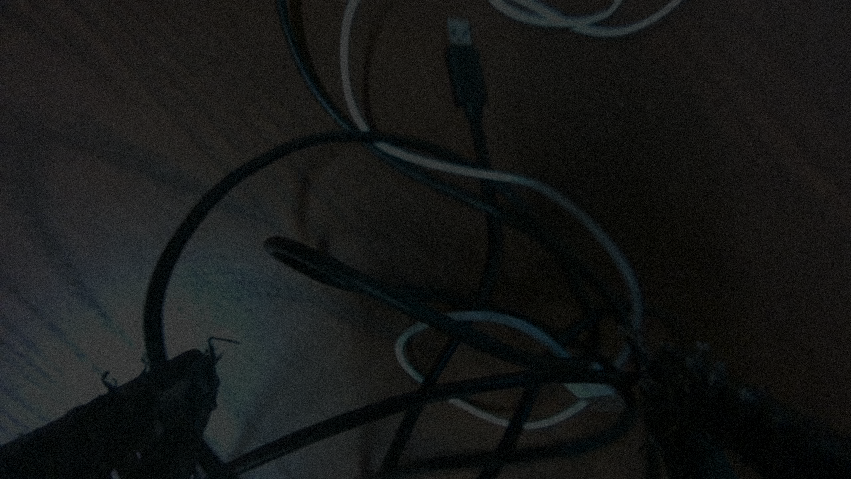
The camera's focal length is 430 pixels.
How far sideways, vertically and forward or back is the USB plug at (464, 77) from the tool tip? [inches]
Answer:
0.7 to the right, 2.2 up, 5.4 forward
